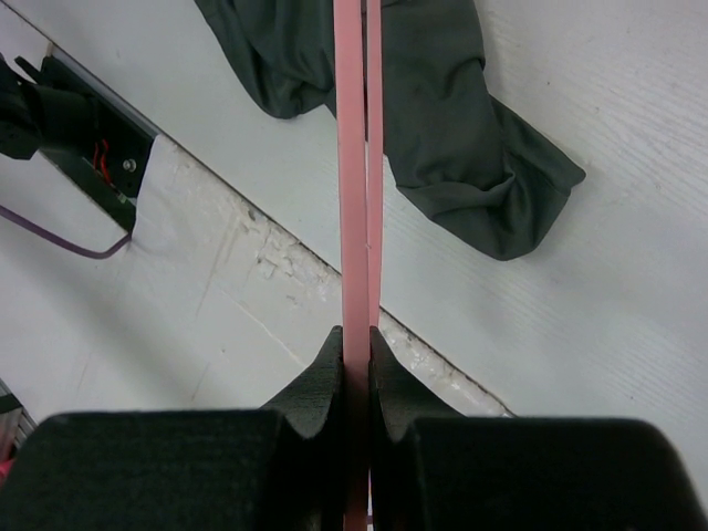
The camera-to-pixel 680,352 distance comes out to 268mm.
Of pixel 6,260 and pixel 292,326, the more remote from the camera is pixel 6,260.
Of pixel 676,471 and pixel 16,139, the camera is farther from pixel 16,139.
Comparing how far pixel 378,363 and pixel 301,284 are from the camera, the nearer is pixel 378,363.
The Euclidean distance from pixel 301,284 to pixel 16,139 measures 304mm.
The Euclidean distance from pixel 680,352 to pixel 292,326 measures 292mm.
